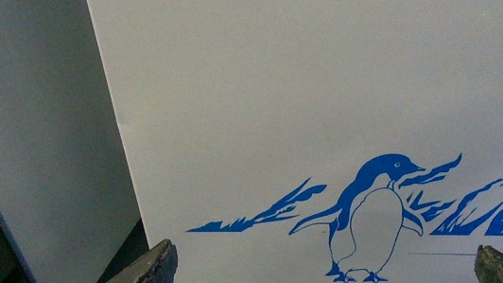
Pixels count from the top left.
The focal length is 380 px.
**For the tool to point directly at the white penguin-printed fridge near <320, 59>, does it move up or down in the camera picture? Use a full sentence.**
Going by the hand-eye camera, the hand must shift toward the white penguin-printed fridge near <320, 59> up.

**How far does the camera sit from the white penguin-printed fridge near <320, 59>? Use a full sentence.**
Measured from the camera, the white penguin-printed fridge near <320, 59> is 23.2 centimeters away.

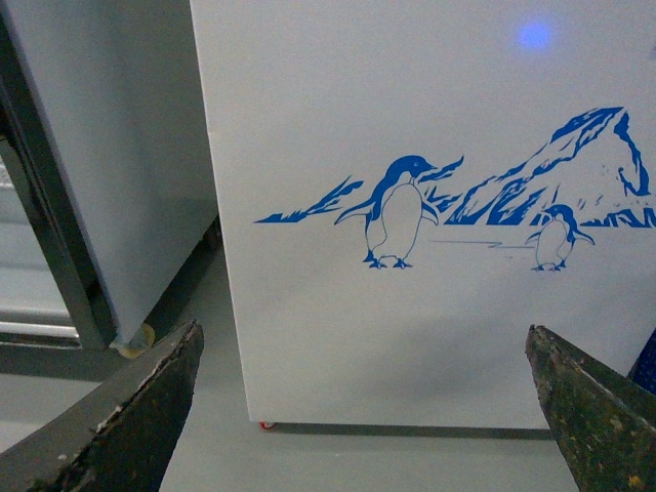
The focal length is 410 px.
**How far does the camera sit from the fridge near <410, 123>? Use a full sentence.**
Measured from the camera, the fridge near <410, 123> is 33.1 centimeters away.

